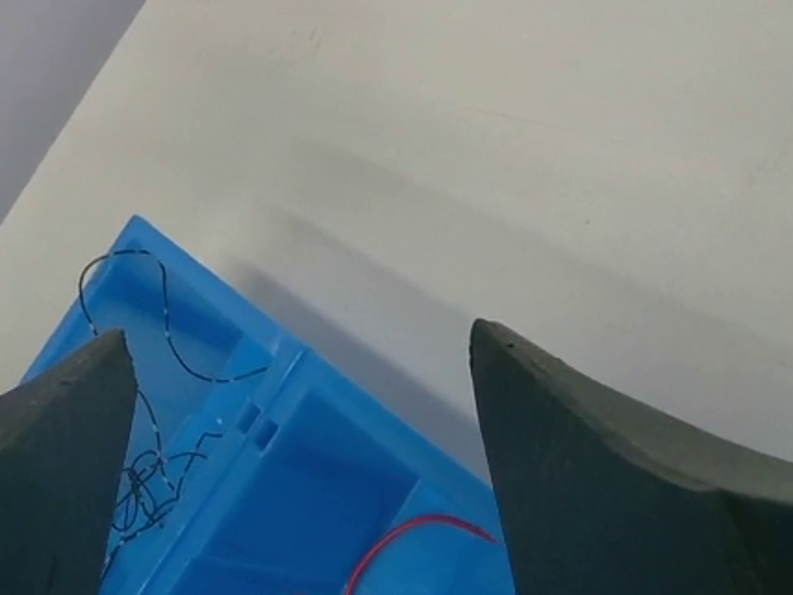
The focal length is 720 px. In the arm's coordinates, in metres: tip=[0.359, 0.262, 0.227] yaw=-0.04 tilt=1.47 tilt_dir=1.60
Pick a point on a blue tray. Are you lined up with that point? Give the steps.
Blue tray: pixel (301, 469)
Going straight down, the gripper lands at: (594, 526)
Gap right in the image: about -0.088 m
Gap up in the image: about 0.018 m
Image right, in the arm's axes = (cos(yaw), sin(yaw)) = (cos(-0.04), sin(-0.04)) = (0.999, -0.040)
Image up, in the arm's axes = (-sin(yaw), cos(yaw)) = (0.040, 0.999)
Move = gap right * image right + gap up * image up = -0.088 * (0.999, -0.040) + 0.018 * (0.040, 0.999) = (-0.087, 0.022) m
Goal = tip + move = (0.359, 0.262) + (-0.087, 0.022) = (0.272, 0.284) m
Length of the move = sqrt((-0.087)^2 + 0.022^2) = 0.090 m
Lined up (within 0.02 m)? 0.090 >= 0.02, so no
